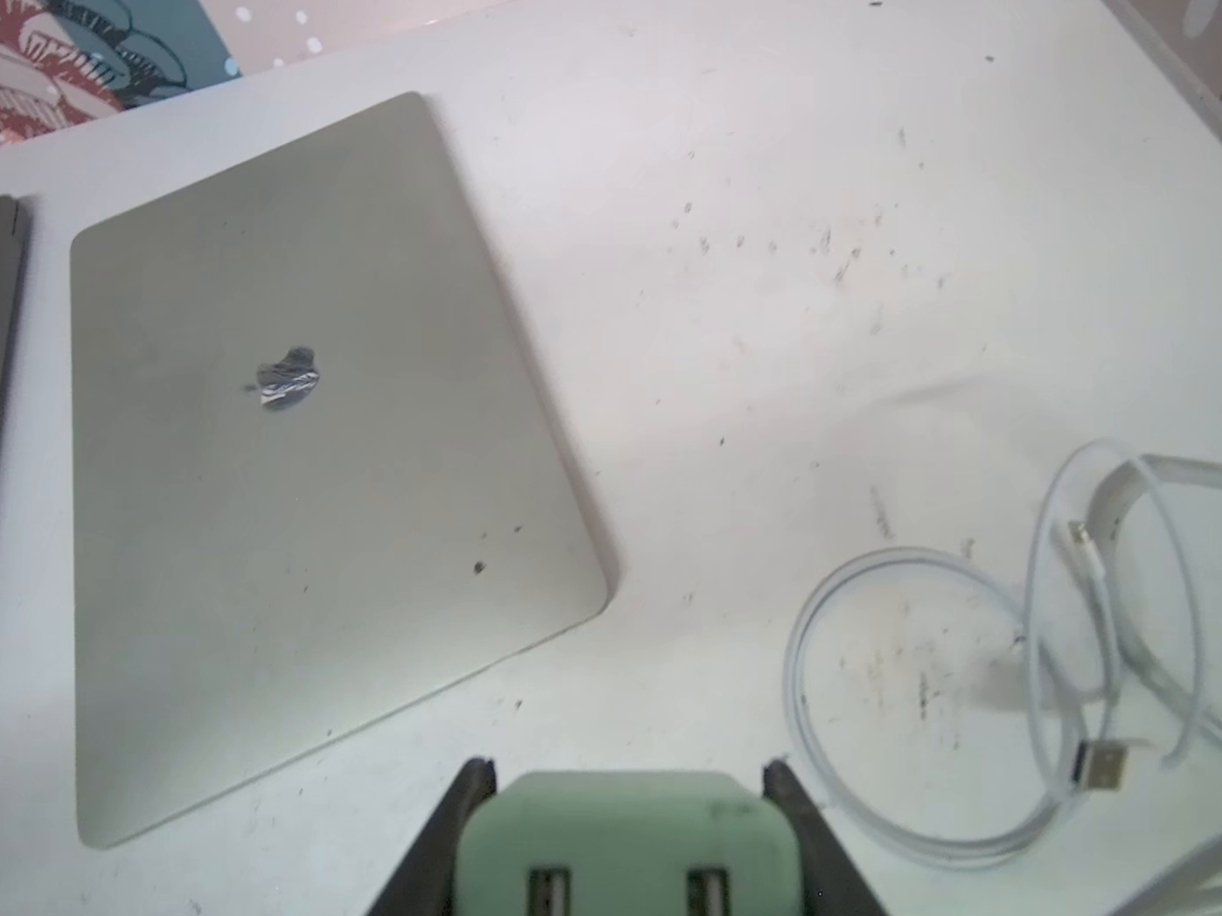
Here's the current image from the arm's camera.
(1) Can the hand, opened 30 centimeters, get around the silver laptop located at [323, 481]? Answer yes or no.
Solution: Yes.
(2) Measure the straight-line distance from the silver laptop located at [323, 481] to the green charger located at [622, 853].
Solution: Roughly 23.7 centimeters.
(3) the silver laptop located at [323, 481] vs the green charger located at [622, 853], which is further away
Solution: The silver laptop.
